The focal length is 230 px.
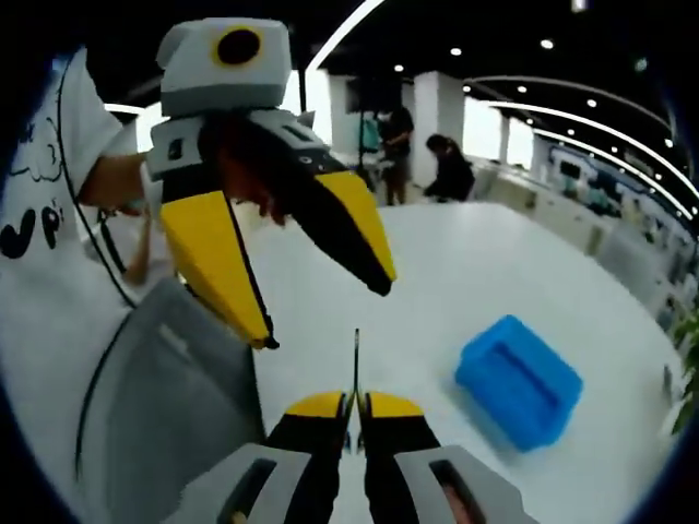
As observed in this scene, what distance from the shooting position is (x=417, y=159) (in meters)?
3.677

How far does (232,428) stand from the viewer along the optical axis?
0.198 m

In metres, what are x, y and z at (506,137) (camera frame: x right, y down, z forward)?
(3.540, -3.267, 3.723)

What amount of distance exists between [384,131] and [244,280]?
8.319 ft

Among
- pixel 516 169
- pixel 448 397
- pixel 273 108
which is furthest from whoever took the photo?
pixel 516 169

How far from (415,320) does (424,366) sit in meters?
0.086

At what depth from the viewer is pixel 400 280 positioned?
44.1 cm

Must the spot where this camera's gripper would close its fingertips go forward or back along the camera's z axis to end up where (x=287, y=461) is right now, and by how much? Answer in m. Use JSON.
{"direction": "back", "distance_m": 0.077}

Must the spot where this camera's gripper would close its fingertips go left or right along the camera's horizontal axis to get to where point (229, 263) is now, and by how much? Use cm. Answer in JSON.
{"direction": "left", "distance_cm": 4.1}

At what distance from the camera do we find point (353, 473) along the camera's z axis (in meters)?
0.170

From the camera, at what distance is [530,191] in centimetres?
217.7

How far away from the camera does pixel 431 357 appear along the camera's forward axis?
11.49 inches

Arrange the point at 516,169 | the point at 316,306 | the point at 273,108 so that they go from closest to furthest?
1. the point at 273,108
2. the point at 316,306
3. the point at 516,169

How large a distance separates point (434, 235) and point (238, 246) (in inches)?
24.53

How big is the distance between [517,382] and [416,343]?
165 millimetres

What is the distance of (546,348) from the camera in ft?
0.730

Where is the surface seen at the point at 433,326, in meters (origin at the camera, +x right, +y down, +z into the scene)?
(0.124, 0.076, 0.338)

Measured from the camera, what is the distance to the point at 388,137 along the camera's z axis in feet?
6.823

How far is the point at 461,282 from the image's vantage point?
1.423 feet

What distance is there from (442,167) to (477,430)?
187.8 cm

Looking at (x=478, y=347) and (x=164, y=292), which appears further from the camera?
(x=478, y=347)

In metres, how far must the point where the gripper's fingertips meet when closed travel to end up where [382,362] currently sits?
0.173

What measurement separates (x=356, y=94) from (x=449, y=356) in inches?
79.10

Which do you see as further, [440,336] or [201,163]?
[440,336]

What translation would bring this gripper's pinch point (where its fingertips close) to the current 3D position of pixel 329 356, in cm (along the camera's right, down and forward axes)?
(-3.6, 4.3, 17.0)

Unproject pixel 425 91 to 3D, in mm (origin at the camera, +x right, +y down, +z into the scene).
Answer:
(1229, -3178, 2828)
